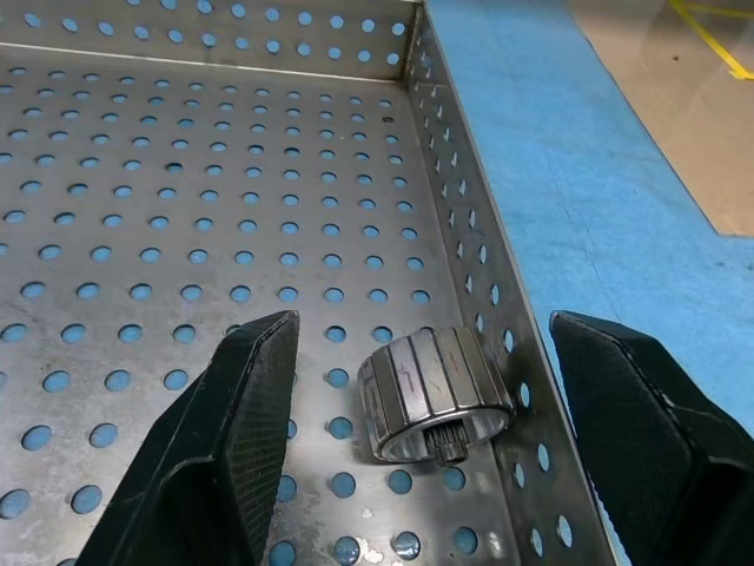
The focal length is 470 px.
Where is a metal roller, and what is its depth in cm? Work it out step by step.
Location: (435, 393)
Endpoints: (363, 407), (503, 384)
Size in pixels = √((503 - 363)² + (407 - 384)²) = 142 px
Real size ≈ 3.4 cm
Depth = focal length · real size / size in pixels = 470 · 3.4 / 142 = 11.3 cm
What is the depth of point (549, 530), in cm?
9.5
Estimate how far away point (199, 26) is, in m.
0.211
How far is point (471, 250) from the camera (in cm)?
14.7
